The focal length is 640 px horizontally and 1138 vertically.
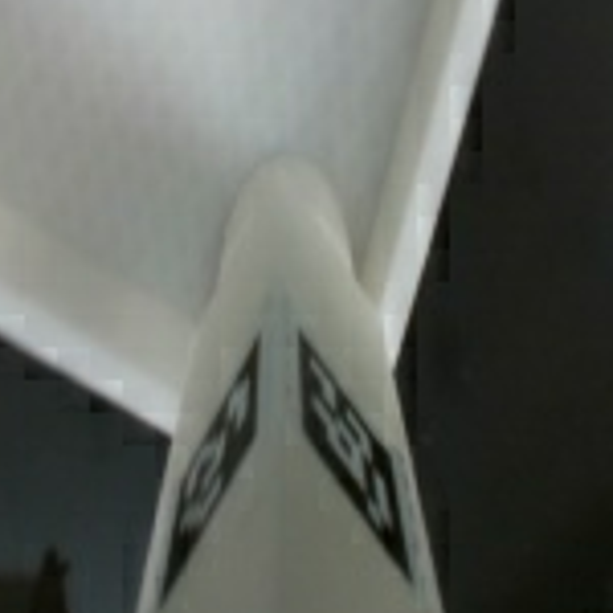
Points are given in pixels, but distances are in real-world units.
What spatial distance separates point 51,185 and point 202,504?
3.91 inches

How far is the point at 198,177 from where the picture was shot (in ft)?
0.553

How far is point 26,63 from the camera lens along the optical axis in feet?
0.529

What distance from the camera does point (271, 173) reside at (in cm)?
15.8

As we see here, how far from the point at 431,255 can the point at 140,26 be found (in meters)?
0.083

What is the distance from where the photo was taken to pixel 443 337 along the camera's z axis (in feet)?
0.594

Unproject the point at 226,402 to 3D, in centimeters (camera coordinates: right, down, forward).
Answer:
(-1.2, 0.8, 10.1)

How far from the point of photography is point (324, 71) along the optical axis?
0.164 meters

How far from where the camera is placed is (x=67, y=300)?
0.155 metres

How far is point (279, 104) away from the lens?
0.165 m

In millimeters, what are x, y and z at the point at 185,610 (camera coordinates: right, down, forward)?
(-15, 21, 79)

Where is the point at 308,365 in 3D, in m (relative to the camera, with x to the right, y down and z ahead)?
(0.000, 0.005, 0.095)

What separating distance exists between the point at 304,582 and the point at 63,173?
0.123 m

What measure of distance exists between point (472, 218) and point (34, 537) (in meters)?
0.136

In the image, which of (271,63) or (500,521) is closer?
(271,63)

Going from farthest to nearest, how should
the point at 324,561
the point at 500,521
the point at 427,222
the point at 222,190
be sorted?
the point at 500,521 → the point at 222,190 → the point at 427,222 → the point at 324,561

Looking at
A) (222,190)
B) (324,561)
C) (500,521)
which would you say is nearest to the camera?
(324,561)

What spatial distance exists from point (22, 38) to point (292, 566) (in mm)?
127

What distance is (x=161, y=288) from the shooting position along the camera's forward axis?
0.175m

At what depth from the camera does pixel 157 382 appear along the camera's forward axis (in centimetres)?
15.2

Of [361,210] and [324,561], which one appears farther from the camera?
[361,210]

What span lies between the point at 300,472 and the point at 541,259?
12.0 centimetres
